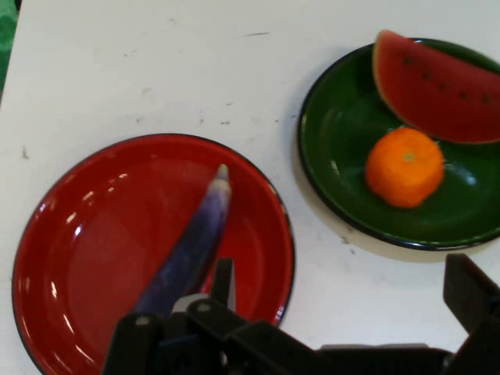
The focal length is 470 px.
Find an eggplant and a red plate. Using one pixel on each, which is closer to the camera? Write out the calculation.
Eggplant: at (187, 250), depth ≈ 40.3 cm
Red plate: at (70, 235), depth ≈ 44.6 cm
Depths: 40.3 < 44.6
Answer: eggplant
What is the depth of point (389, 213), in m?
0.429
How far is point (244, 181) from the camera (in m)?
0.436
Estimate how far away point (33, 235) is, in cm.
42.7
